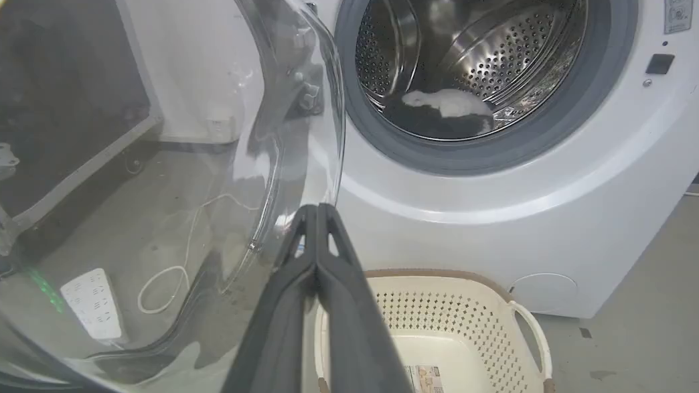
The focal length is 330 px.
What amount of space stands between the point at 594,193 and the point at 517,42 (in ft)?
1.18

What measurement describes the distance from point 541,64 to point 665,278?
545 mm

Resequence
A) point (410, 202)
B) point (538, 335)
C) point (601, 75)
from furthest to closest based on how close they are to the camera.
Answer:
point (410, 202), point (538, 335), point (601, 75)

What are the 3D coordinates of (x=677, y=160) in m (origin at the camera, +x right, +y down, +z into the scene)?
(0.408, -0.045, 0.424)

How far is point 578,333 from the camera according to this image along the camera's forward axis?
65.0cm

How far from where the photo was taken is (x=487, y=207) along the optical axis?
1.734ft

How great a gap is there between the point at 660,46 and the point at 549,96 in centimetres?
12.6

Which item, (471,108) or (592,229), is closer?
(592,229)

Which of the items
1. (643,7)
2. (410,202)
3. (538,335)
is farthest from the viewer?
(410,202)

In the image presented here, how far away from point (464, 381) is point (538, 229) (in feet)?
0.92

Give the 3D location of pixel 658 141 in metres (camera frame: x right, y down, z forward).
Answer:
(0.375, -0.067, 0.415)

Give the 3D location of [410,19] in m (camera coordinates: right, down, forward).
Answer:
(0.132, -0.388, 0.729)

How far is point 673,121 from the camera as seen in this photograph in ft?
1.31

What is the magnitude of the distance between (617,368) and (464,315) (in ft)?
0.93

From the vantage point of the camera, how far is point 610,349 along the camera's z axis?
24.57 inches

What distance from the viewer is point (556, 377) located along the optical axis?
582mm

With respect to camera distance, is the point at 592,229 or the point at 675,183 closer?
the point at 675,183

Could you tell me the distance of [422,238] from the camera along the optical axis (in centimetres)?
56.8

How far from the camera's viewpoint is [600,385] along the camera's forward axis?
57.4 centimetres

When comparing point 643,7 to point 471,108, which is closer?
point 643,7

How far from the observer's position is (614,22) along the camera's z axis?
0.36 meters

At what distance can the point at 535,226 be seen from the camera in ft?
1.70

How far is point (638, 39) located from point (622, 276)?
0.38 metres
